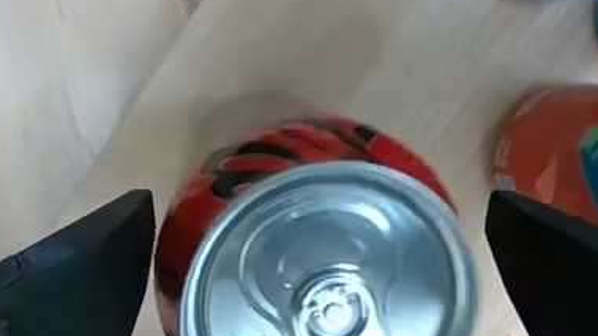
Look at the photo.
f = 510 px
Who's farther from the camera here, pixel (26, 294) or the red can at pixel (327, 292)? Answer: red can at pixel (327, 292)
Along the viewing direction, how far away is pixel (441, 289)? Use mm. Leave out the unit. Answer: 96
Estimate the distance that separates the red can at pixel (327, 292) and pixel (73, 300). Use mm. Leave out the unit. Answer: 41
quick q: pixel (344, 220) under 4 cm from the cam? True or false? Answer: False
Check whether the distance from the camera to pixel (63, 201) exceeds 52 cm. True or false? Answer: False
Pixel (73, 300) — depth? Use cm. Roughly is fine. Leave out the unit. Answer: 7
